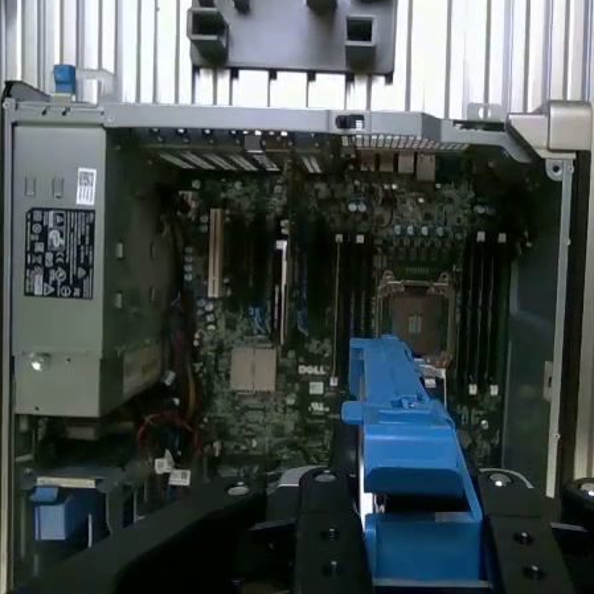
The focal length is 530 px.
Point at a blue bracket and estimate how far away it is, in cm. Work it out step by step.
Pixel: (413, 458)
Endpoints: (362, 469), (461, 451)
Apparent span = √((461 - 362)² + (469 - 451)²) = 101 px
Physical span ≈ 2.2 cm
Depth = focal length × physical span / apparent span = 530 × 2.2 / 101 = 11.5 cm
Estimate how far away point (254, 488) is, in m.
0.109
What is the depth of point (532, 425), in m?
0.432
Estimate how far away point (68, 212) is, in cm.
37.1
